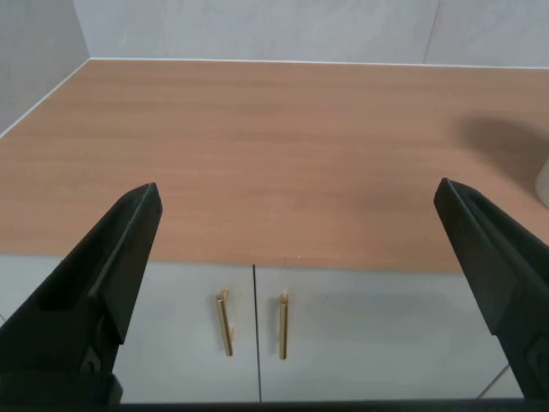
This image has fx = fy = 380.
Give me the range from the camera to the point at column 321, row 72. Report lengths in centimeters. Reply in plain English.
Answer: The estimated depth of the point at column 321, row 72 from the camera is 82.4 cm.
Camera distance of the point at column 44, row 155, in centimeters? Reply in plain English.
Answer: In this image, the depth of the point at column 44, row 155 is roughly 54.0 cm.
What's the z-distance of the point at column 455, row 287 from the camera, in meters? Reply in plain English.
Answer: In camera coordinates, the point at column 455, row 287 has a depth of 0.429 m.
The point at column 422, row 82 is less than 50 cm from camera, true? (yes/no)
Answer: No.
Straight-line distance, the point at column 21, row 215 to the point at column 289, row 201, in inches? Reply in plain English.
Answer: The estimated distance from the point at column 289, row 201 to the point at column 21, row 215 is 12.8 in.
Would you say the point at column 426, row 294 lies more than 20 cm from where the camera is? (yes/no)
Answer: Yes.
